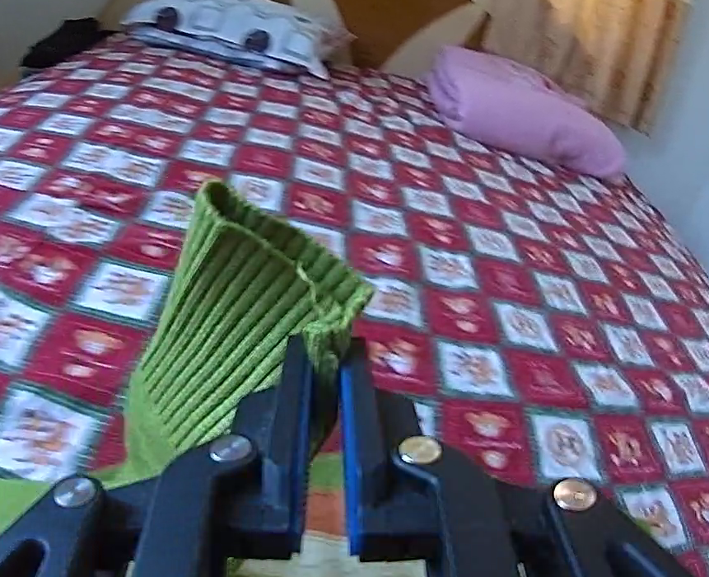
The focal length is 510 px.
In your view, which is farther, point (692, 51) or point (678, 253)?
point (692, 51)

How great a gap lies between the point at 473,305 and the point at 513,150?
72.7 cm

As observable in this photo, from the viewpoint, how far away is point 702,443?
49.8 cm

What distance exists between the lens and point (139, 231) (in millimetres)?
541

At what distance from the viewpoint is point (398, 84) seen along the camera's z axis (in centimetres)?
146.1

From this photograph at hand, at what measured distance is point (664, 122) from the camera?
169.9 cm

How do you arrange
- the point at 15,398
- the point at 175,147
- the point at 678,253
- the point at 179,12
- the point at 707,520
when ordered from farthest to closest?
1. the point at 179,12
2. the point at 678,253
3. the point at 175,147
4. the point at 707,520
5. the point at 15,398

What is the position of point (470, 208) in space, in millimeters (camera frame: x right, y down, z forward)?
(199, -132, 838)

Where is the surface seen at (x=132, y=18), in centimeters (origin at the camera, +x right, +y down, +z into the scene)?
(-60.7, -72.7, 114.1)

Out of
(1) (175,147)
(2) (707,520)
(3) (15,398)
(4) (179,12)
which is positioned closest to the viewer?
(3) (15,398)

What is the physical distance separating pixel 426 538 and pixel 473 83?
1.309 metres

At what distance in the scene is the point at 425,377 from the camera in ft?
1.595

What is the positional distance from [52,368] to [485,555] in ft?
1.321

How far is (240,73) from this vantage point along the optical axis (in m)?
1.150

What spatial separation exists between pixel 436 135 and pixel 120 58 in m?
0.801

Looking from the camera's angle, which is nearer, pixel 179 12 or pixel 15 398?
pixel 15 398

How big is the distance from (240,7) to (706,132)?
1929 mm

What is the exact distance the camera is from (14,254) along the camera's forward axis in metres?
0.438

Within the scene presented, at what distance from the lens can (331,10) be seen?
142.7cm

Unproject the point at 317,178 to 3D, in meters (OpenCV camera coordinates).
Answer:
(-0.057, -0.171, 0.772)

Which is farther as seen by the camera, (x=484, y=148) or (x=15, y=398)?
(x=484, y=148)

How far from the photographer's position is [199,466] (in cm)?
7.3

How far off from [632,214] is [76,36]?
1.715 meters
